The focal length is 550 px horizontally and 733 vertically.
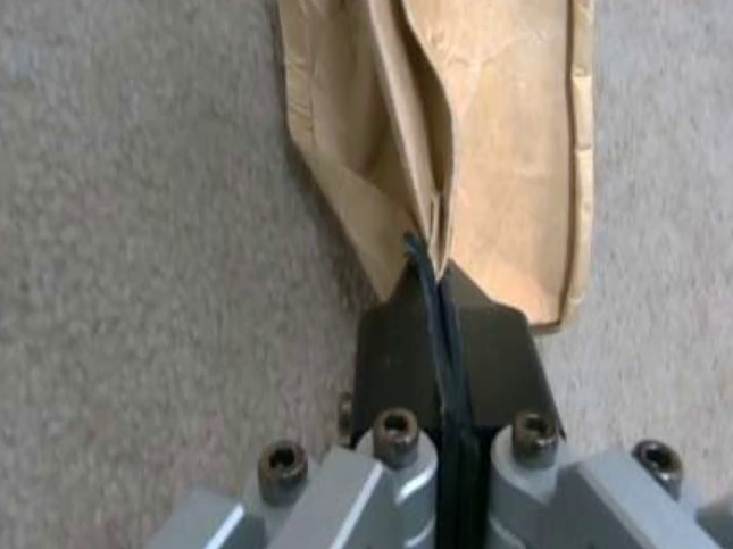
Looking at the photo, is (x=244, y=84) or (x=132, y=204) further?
(x=244, y=84)

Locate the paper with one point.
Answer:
(504, 67)

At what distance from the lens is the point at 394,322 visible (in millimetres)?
124

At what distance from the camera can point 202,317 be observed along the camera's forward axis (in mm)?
148

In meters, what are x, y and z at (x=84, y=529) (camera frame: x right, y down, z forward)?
(-0.062, 0.042, 0.124)

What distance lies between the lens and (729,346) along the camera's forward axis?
0.368 metres

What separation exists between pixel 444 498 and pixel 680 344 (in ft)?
0.916

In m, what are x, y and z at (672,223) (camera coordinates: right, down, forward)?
(0.188, -0.023, 0.337)

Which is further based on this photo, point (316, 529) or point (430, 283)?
point (430, 283)

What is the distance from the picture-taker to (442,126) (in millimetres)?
137

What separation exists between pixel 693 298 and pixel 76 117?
13.59 inches

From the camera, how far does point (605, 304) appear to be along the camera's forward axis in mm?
274

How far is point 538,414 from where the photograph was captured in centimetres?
9.7

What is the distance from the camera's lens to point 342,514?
0.074m

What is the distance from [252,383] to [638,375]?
0.718ft

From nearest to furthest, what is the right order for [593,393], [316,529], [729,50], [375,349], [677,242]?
[316,529] < [375,349] < [593,393] < [677,242] < [729,50]

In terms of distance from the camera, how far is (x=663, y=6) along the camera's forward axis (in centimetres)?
37.5
